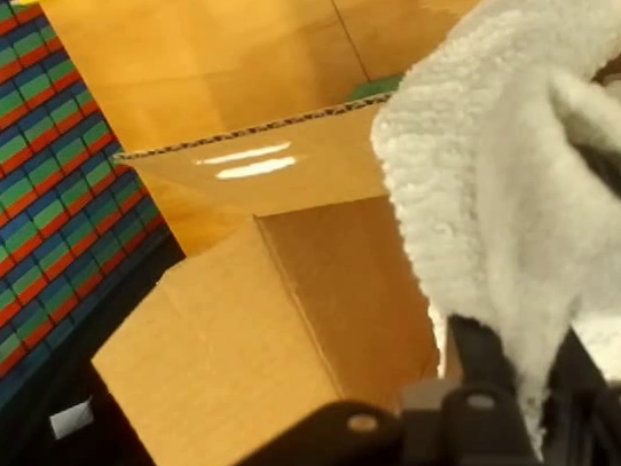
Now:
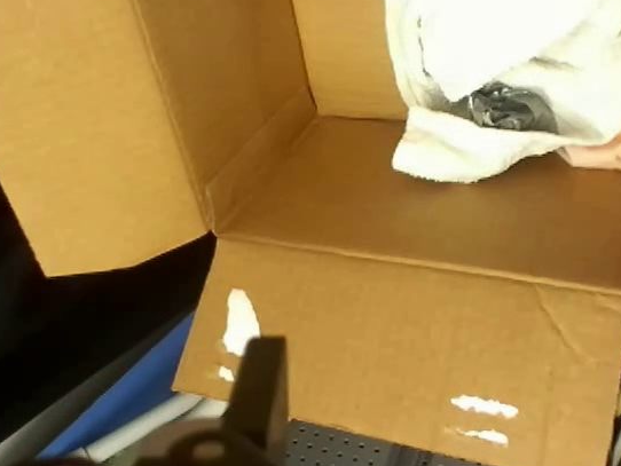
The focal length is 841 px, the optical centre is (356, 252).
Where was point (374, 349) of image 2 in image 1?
out of view
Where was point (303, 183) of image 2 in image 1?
hidden
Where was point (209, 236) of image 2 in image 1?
out of view
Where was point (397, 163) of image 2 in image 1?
hidden
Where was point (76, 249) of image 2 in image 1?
out of view
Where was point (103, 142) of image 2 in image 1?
hidden
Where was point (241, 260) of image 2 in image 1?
out of view
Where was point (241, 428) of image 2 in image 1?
on the gripper
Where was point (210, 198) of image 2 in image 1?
out of view
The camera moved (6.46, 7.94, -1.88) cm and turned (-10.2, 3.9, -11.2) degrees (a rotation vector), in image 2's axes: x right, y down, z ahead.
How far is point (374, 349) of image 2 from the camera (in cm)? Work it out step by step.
In image 1: out of view, so can't triangulate
Estimated depth ≈ 50.6 cm
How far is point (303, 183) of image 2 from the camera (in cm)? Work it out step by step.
In image 1: hidden, so can't triangulate
Estimated depth ≈ 60.3 cm
